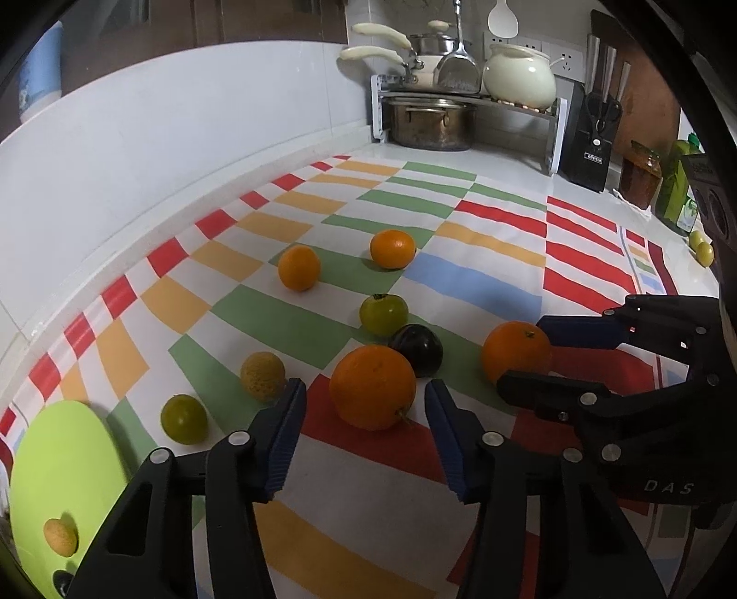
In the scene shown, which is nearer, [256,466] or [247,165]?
[256,466]

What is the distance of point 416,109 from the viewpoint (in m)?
0.446

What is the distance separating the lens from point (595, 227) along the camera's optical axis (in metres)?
0.275

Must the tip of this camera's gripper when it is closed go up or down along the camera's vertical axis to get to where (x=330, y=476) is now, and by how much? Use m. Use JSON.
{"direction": "down", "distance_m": 0.042}

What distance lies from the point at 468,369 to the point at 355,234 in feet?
0.562

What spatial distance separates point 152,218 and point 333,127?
1.249 feet

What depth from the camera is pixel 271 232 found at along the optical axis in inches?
11.14

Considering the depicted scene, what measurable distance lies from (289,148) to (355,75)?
0.848 feet

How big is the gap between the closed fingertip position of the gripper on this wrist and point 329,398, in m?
0.028

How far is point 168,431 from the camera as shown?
113mm

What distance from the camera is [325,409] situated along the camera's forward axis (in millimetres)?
142

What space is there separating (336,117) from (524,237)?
0.430m

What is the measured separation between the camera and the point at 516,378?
0.111m

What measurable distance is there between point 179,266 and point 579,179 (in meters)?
0.692

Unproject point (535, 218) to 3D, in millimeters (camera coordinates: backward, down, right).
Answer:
(-284, -114, 206)

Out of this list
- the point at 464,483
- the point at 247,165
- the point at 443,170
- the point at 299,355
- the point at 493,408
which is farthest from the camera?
the point at 443,170

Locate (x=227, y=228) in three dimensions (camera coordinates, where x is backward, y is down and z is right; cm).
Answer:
(-30.2, -10.1, -16.6)

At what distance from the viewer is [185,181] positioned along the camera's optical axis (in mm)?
272

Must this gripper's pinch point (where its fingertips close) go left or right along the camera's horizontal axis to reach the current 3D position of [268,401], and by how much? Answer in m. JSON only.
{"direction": "left", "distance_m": 0.052}

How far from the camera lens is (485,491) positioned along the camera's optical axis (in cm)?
6.1

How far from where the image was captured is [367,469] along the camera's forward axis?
0.119m

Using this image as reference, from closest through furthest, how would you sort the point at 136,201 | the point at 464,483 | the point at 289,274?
the point at 464,483 → the point at 289,274 → the point at 136,201

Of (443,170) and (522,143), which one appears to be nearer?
(443,170)

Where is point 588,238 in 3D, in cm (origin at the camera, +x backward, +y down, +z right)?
(-25.5, -9.0, 27.1)

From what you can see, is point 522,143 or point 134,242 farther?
point 522,143

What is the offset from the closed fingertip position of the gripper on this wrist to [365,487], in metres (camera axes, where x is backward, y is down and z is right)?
(0.018, 0.045, 0.001)

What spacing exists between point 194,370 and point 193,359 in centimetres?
1.1
